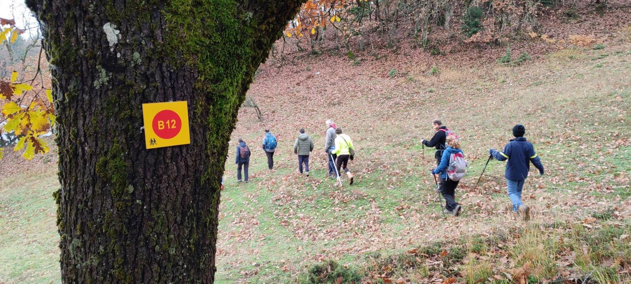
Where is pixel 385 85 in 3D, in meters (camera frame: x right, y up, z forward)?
(4.48, 3.57, 22.38)

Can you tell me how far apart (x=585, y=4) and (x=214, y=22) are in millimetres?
34934

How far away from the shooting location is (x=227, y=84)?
192cm

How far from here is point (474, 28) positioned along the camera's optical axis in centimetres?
2431

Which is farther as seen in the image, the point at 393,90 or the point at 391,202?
the point at 393,90

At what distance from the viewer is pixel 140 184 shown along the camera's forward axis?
1716 millimetres

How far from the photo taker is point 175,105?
5.72ft

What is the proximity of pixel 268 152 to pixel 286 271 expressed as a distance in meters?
7.59

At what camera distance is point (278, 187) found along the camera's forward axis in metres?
10.9

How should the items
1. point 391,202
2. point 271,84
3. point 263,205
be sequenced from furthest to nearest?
point 271,84
point 263,205
point 391,202

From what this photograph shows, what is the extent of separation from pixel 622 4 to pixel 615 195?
28.7 meters

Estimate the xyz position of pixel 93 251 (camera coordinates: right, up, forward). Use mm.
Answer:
(-1100, -541, 1741)

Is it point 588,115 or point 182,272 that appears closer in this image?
point 182,272

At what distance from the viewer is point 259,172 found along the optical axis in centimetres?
1300

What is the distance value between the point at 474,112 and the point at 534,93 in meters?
3.25

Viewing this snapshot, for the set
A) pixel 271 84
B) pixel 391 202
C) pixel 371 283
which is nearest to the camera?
pixel 371 283

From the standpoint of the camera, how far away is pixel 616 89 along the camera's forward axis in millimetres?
13508

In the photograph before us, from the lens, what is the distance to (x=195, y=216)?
1.89 metres

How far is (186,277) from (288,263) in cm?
379

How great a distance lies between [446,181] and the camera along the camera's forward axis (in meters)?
6.66

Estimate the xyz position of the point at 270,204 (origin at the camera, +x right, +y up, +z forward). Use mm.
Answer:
(-1248, -1742, 9805)

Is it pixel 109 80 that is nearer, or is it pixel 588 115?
pixel 109 80

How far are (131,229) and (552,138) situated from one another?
39.3 feet
